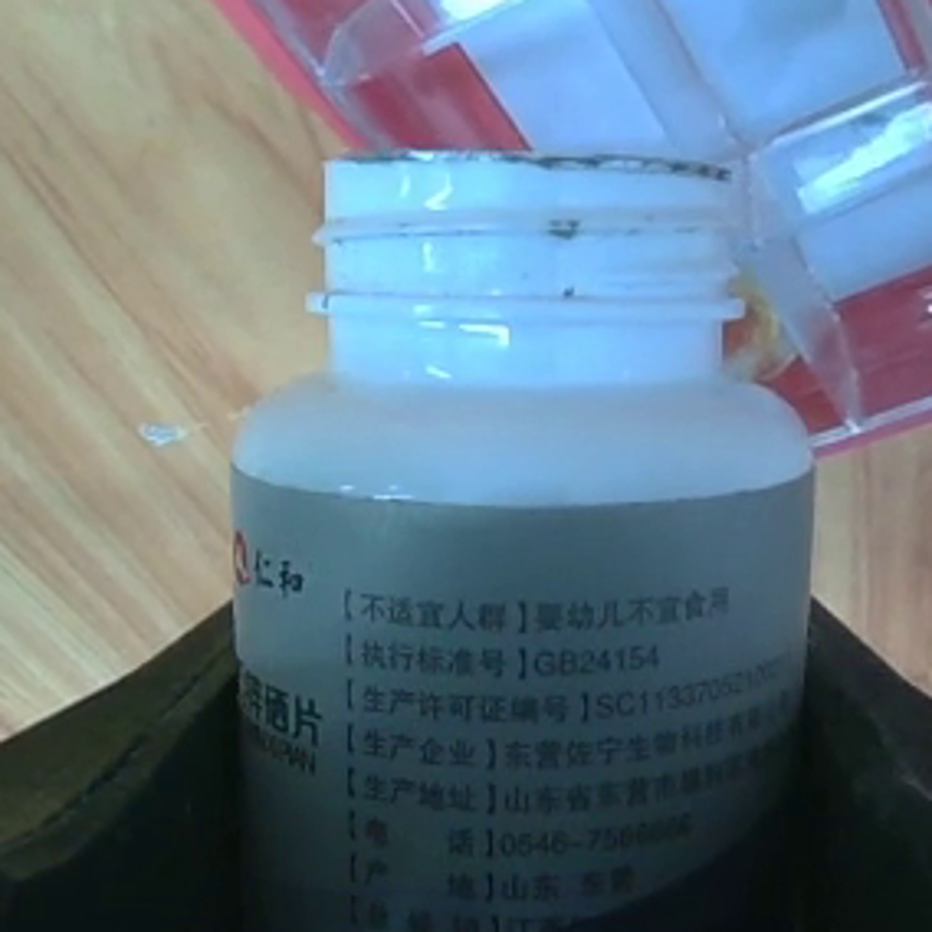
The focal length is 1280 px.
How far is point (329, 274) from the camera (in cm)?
10.5
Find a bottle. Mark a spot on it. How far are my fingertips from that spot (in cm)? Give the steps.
Where the fingertips would meet: at (532, 610), depth ≈ 14.9 cm
Bottle: at (520, 529), depth ≈ 9.1 cm
Ahead = object depth - fingertip depth = 9.1 - 14.9 = -5.8 cm
Right of the fingertips ≈ 0.2 cm
Down from the fingertips ≈ -1.3 cm
Distance = sqrt(ahead^2 + right^2 + down^2) = sqrt((-5.8)^2 + 0.2^2 + (-1.3)^2) = 5.9 cm
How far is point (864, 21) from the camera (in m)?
0.13
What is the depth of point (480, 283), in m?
0.10
